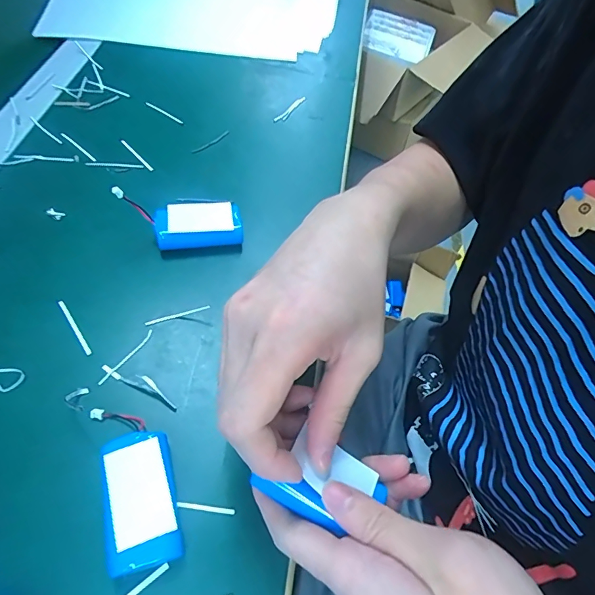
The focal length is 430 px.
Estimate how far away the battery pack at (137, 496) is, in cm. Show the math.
Endpoints: (128, 434), (147, 569)
Real size ≈ 7.6 cm
Apparent size = √((147 - 128)² + (569 - 434)²) = 136 px
Depth = focal length × real size / apparent size = 430 × 7.6 / 136 = 24.0 cm
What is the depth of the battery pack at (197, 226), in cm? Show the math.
Endpoints: (153, 229), (242, 222)
Real size ≈ 7.2 cm
Apparent size = √((242 - 153)² + (229 - 222)²) = 89 px
Depth = focal length × real size / apparent size = 430 × 7.2 / 89 = 34.8 cm
